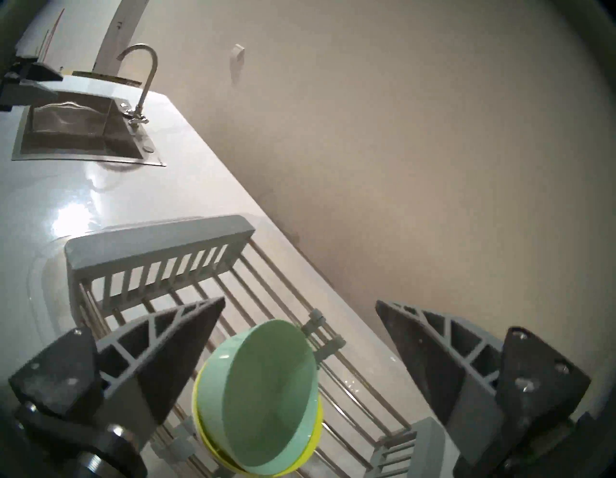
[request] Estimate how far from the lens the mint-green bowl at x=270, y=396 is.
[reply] 21.2 cm.
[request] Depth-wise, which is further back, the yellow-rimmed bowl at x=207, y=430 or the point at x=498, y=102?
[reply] The point at x=498, y=102.
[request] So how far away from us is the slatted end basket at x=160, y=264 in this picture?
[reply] 23.1 cm.
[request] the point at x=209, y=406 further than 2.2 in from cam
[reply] Yep.
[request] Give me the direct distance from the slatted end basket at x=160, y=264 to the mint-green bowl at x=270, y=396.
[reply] 17.3 cm.
